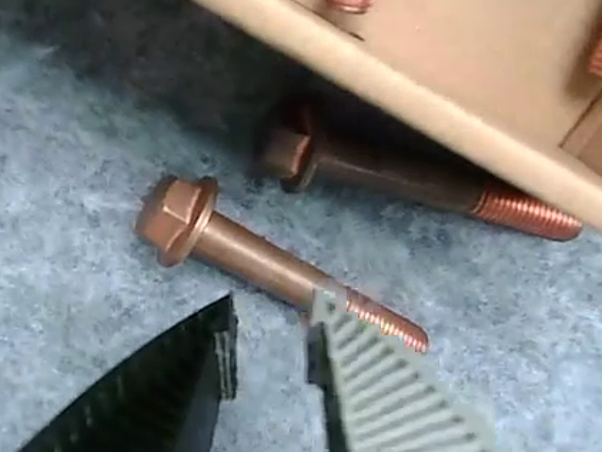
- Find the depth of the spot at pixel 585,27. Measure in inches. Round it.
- The spot at pixel 585,27 sits about 5in away.
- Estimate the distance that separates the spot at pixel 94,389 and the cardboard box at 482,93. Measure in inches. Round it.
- Estimated: 4in.
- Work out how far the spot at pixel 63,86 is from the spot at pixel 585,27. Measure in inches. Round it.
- ~4in
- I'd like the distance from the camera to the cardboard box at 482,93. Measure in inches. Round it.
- Looks like 5in.
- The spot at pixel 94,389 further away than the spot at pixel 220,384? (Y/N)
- N.
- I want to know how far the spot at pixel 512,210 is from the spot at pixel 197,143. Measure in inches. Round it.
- Approximately 3in.
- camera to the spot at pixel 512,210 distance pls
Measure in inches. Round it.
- It's roughly 6in from the lens.
